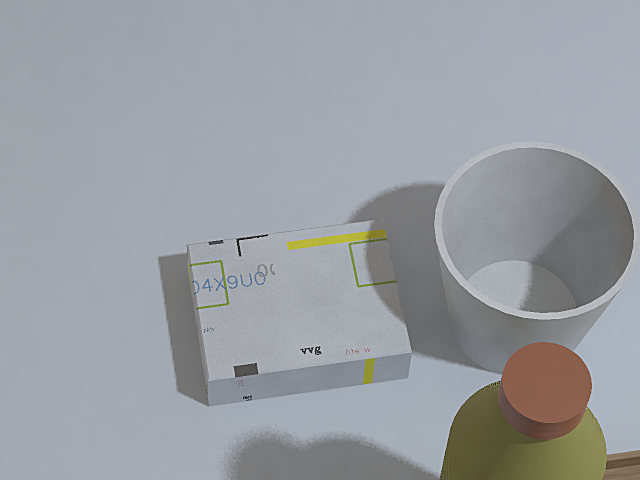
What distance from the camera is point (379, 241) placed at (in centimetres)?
83.9

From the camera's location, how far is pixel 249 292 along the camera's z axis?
0.82m

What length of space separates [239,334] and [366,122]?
0.464 feet

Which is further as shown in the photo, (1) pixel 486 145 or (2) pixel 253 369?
(1) pixel 486 145

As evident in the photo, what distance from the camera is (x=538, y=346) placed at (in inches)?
25.36

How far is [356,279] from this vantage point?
829mm

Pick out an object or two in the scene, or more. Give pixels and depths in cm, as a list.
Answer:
- cup (531, 248): 85.4 cm

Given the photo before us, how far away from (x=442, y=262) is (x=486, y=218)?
6.0 centimetres

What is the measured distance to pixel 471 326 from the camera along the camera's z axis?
80.2 centimetres

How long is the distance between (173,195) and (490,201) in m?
0.15

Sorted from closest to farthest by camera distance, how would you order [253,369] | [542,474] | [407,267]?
1. [542,474]
2. [253,369]
3. [407,267]

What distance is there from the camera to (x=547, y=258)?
855 millimetres

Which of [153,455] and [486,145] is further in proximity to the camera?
[486,145]

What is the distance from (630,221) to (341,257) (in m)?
0.13

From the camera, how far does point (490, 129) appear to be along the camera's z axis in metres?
0.90

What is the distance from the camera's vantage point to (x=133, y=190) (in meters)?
0.88

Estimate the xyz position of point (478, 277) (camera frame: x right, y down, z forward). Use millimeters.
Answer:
(71, 17, 857)

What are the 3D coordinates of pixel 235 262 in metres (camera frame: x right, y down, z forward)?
(-0.037, 0.010, 0.832)
